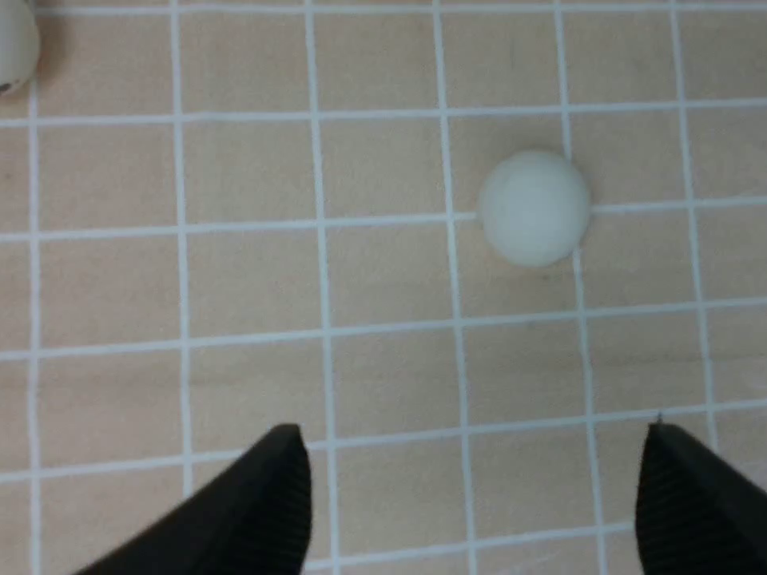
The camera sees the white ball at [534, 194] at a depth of 240 millimetres.
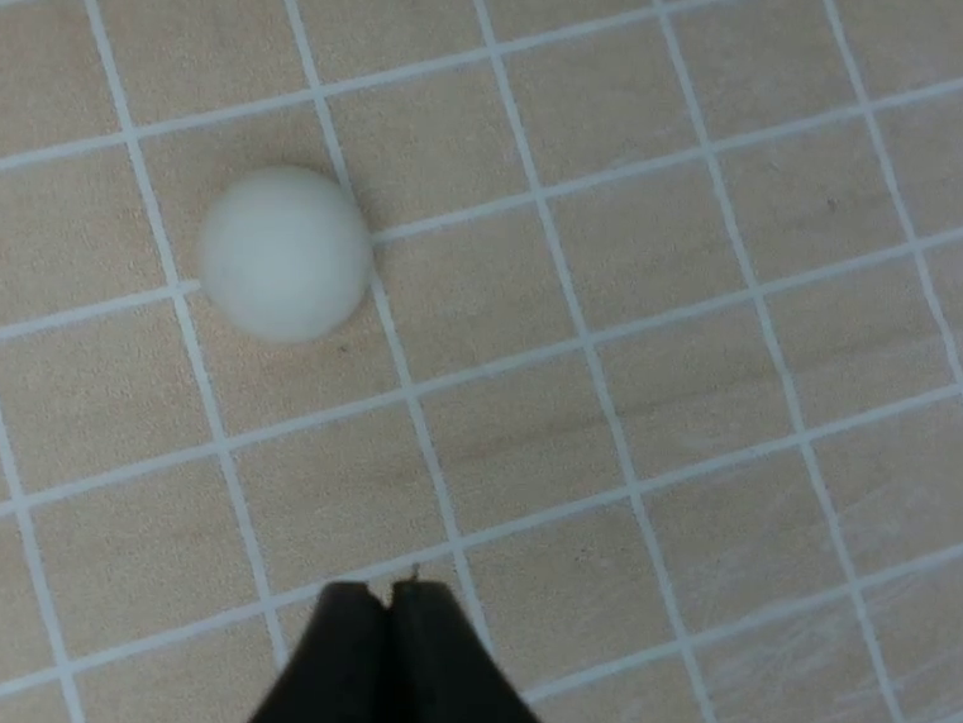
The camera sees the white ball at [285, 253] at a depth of 247 millimetres.
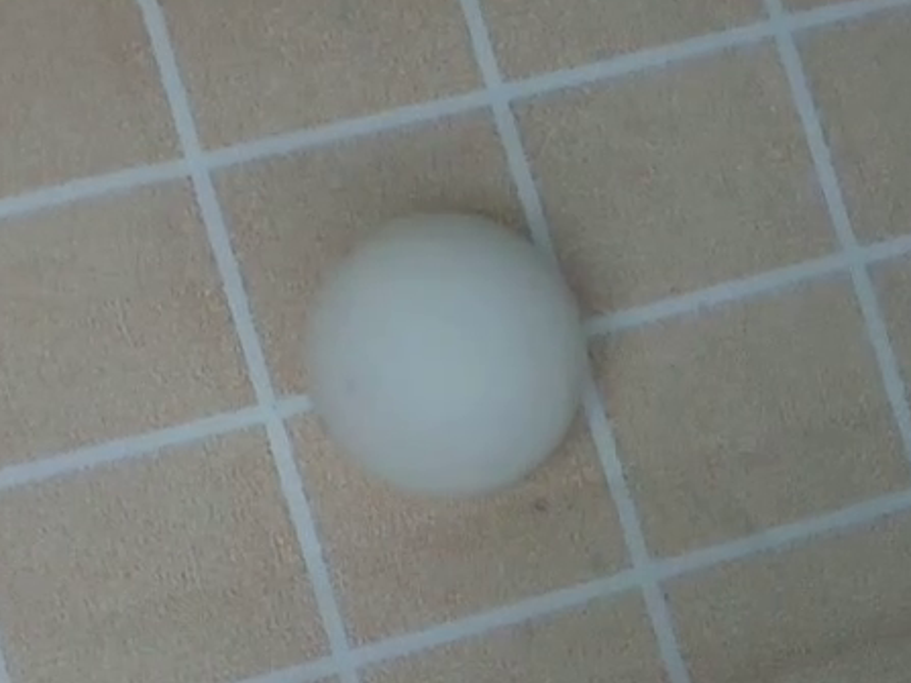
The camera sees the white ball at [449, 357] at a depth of 247 millimetres.
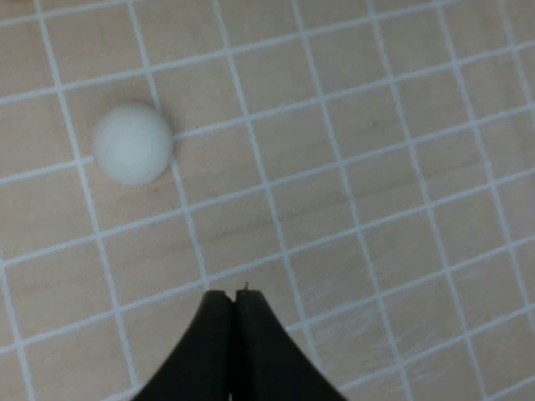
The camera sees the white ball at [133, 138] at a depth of 246 millimetres.
